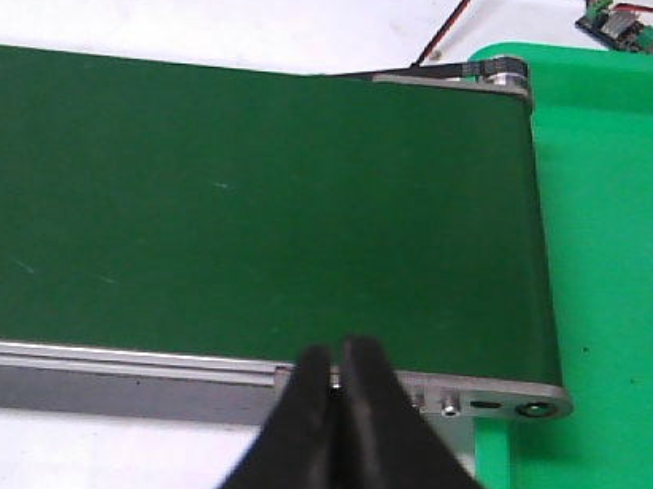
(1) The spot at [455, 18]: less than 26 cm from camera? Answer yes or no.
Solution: No.
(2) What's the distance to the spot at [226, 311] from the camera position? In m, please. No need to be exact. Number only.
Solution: 0.30
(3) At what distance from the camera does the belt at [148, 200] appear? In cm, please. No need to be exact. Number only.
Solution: 33
